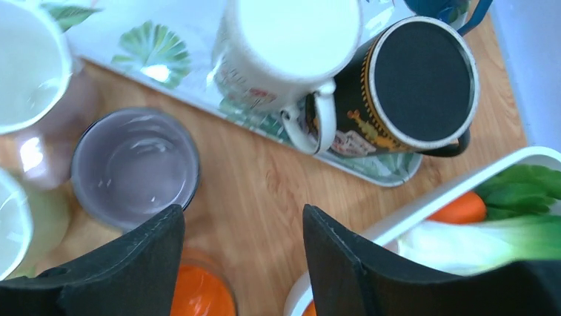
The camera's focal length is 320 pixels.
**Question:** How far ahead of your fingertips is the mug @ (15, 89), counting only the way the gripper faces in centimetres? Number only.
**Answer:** 11.9

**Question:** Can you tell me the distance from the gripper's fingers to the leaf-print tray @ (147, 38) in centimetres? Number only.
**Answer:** 23.8

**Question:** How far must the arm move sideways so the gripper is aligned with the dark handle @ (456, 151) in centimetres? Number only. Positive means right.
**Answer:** 21.5

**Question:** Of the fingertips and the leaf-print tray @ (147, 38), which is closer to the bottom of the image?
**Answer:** the fingertips

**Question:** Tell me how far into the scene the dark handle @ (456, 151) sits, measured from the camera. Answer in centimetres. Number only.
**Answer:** 31.1

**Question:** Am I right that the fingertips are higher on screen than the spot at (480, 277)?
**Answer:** yes

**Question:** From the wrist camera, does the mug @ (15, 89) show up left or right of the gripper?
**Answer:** left

